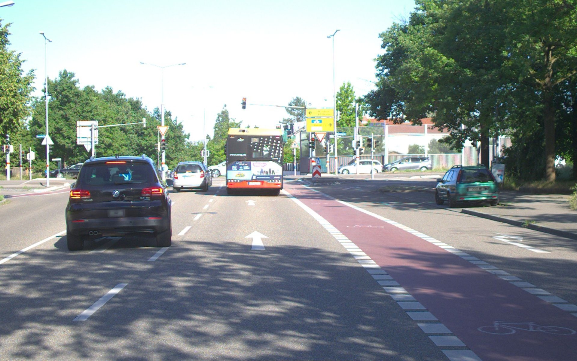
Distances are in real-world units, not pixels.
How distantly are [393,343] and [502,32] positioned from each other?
3046 centimetres

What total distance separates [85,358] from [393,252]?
33.5ft

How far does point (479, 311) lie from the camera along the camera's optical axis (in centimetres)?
1091

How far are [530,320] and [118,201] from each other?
349 inches

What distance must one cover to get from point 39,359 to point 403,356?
2.92 m

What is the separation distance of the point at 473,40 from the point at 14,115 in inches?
823

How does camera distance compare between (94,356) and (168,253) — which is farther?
(168,253)

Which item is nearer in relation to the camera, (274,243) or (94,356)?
(94,356)

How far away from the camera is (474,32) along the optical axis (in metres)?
38.8

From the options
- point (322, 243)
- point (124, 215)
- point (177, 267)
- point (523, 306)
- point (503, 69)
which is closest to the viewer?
point (523, 306)

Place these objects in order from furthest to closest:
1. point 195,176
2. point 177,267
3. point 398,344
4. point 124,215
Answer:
1. point 195,176
2. point 124,215
3. point 177,267
4. point 398,344

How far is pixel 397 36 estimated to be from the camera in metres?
55.4

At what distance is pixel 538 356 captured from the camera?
8.38 m

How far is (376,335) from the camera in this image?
9.40 m

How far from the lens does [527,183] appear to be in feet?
157

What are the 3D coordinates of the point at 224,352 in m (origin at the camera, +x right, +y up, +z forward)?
(-0.52, -1.43, 8.47)

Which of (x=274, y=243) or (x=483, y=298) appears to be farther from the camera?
(x=274, y=243)

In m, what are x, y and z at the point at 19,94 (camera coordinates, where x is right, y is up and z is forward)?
(-12.14, 3.73, 46.82)

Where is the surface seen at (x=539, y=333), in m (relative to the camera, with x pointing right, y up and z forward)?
(2.33, -1.44, 9.51)

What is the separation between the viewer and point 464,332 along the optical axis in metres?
9.60

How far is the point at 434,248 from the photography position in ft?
60.7

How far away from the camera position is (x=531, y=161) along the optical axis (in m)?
54.4

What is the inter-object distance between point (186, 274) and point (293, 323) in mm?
4485
